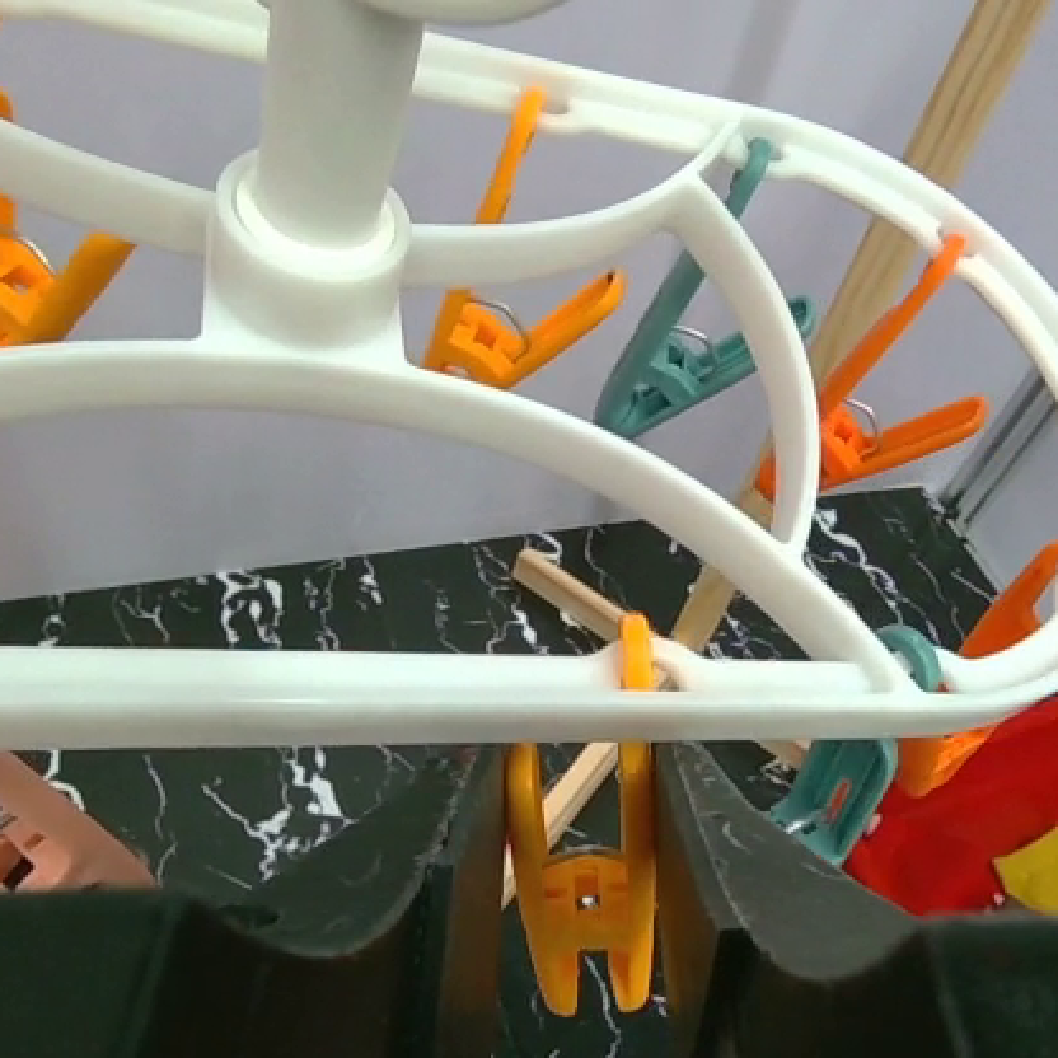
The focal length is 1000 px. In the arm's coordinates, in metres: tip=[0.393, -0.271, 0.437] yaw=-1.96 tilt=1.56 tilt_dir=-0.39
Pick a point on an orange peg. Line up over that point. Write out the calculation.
Orange peg: pixel (581, 896)
Spot straight below the gripper: (588, 748)
Gap right in the picture ≈ -0.001 m
Gap up in the picture ≈ -0.024 m
Picture right, in the arm's axes = (cos(yaw), sin(yaw)) = (cos(-1.96), sin(-1.96)) = (-0.379, -0.925)
Picture up, in the arm's axes = (-sin(yaw), cos(yaw)) = (0.925, -0.379)
Move = gap right × picture right + gap up × picture up = -0.001 × (-0.379, -0.925) + (-0.024) × (0.925, -0.379) = (-0.022, 0.010) m
New position = tip + move = (0.393, -0.271) + (-0.022, 0.010) = (0.371, -0.261) m
Distance to move = √((-0.022)² + 0.010²) = 0.024 m
Lined up before moving (within 0.02 m)? 0.024 ≥ 0.02, so no
